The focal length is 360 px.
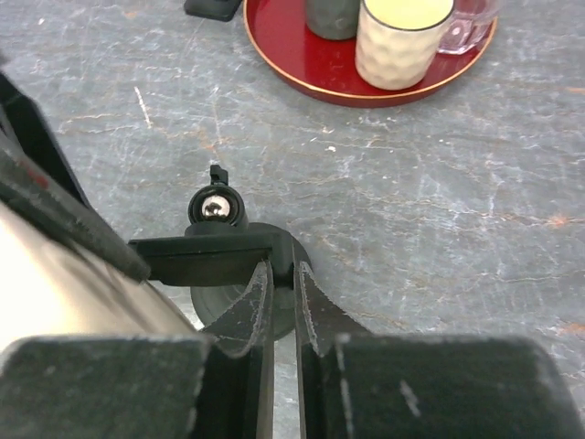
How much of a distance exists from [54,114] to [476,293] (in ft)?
1.650

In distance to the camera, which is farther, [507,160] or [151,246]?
[507,160]

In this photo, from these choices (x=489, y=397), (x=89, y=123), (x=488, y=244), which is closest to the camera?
(x=489, y=397)

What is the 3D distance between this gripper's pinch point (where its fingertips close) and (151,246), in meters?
0.059

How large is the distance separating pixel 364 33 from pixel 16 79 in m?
0.435

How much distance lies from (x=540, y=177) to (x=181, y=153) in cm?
37.7

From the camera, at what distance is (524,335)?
0.993 feet

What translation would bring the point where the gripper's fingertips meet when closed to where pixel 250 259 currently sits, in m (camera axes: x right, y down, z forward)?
(-0.015, -0.004, 0.003)

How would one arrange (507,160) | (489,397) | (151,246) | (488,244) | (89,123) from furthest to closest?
(89,123)
(507,160)
(488,244)
(151,246)
(489,397)

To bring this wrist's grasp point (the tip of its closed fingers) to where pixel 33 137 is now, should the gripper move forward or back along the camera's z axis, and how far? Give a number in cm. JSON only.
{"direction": "back", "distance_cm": 3.4}

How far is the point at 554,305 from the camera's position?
0.310 meters

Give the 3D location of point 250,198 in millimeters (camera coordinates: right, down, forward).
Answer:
(-41, -23, 368)

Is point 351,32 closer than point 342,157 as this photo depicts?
No

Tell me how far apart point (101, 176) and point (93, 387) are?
41.0cm

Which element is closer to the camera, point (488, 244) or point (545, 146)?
point (488, 244)

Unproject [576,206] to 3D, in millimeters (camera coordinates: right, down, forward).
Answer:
(278, -14, 344)

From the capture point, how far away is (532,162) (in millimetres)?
365

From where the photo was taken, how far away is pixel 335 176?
0.372 metres

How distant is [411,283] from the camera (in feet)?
1.066

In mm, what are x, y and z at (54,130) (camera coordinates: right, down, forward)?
(-279, -106, 417)

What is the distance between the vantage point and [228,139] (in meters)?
0.398

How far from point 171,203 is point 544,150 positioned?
0.393 m

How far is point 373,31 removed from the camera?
0.342 meters

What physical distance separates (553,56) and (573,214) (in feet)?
0.672

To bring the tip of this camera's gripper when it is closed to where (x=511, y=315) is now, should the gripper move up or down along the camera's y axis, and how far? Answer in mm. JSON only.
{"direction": "down", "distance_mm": 62}

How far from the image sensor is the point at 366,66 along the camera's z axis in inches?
15.26

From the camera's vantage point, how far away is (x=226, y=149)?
15.44 inches
